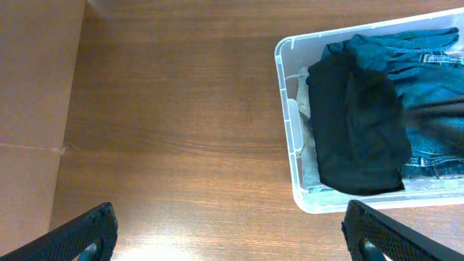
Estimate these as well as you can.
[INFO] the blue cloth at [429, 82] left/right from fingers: Right 12.5 inches.
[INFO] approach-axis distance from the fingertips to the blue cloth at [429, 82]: 12.0 inches.
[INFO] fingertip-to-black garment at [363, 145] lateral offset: Right 7.8 inches.
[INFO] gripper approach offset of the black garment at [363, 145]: 9.4 inches.
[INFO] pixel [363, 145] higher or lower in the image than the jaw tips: Higher.
